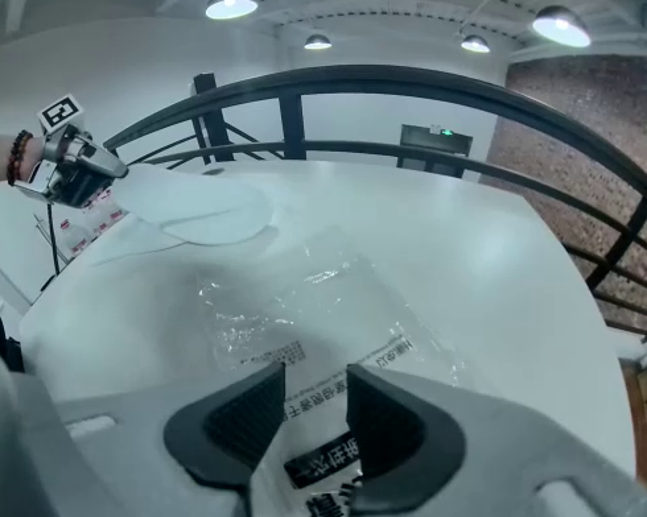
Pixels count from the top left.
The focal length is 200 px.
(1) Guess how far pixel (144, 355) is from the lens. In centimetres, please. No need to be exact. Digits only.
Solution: 12
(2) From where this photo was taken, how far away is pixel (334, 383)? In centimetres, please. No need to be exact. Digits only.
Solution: 11
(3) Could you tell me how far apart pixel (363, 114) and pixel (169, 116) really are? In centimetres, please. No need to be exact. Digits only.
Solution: 497
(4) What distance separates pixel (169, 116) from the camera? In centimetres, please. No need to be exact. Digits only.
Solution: 59
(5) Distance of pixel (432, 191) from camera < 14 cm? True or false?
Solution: false
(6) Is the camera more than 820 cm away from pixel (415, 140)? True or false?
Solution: false
